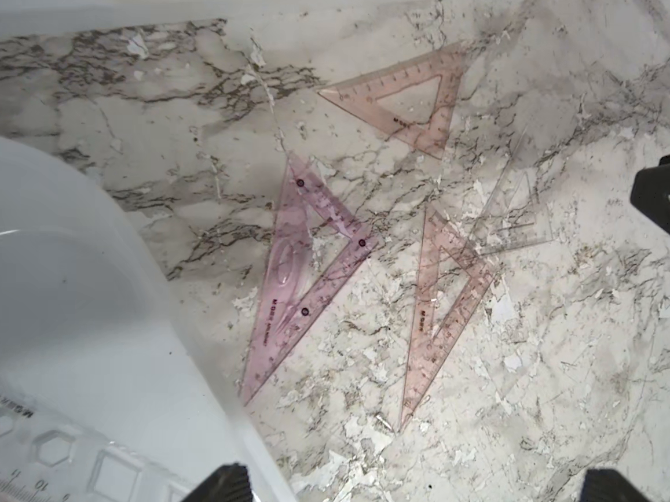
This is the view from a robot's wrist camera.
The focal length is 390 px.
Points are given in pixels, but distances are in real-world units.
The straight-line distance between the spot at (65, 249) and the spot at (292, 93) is thirteen centimetres.
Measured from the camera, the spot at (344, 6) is twenty-five centimetres away.
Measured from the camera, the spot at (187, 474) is twenty centimetres away.
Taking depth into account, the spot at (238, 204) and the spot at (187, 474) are thirteen centimetres apart.
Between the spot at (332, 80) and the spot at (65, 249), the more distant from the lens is the spot at (332, 80).
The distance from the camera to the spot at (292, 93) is twenty-four centimetres.
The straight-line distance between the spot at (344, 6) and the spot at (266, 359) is twenty centimetres.
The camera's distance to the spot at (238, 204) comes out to twenty-two centimetres.
